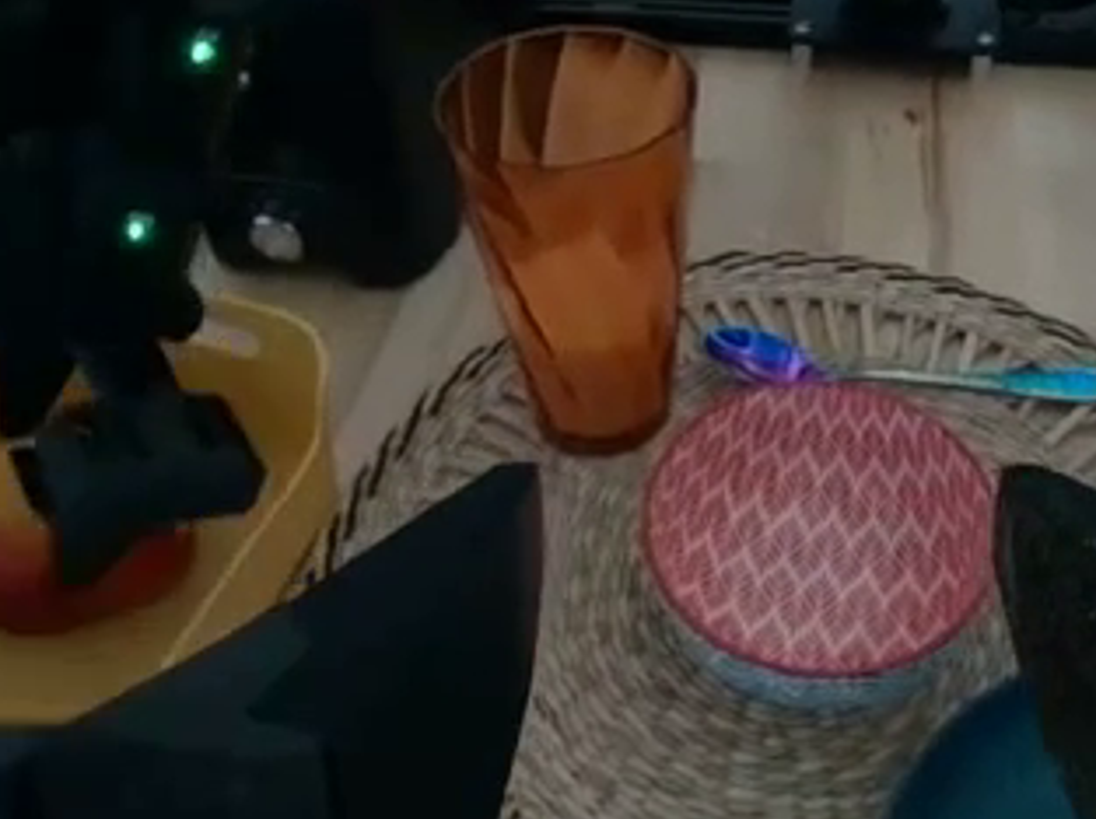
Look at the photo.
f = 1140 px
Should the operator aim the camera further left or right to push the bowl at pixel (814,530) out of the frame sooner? left
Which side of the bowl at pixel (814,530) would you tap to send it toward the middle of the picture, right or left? right
